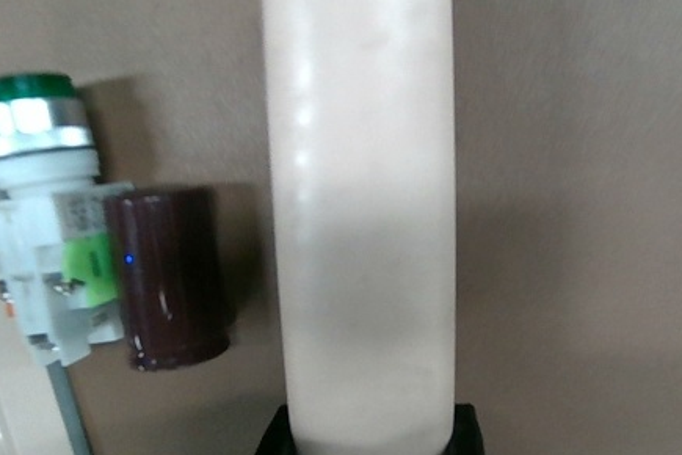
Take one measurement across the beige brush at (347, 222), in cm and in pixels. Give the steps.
True size ≈ 3.8 cm
Edges: (275, 226), (455, 218)
Size in the image = √((455 - 275)² + (226 - 218)²) = 180 px
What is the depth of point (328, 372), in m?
0.128
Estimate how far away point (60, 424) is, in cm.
20.7
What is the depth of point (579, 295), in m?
0.170
